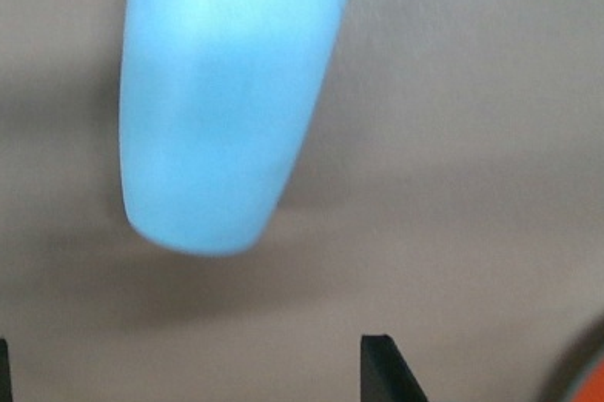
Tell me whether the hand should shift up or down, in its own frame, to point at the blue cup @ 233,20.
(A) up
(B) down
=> (A)
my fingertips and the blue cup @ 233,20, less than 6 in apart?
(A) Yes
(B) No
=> (A)
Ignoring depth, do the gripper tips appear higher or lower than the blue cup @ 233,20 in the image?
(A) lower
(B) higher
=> (A)
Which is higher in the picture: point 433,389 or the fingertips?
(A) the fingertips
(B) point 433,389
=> (A)
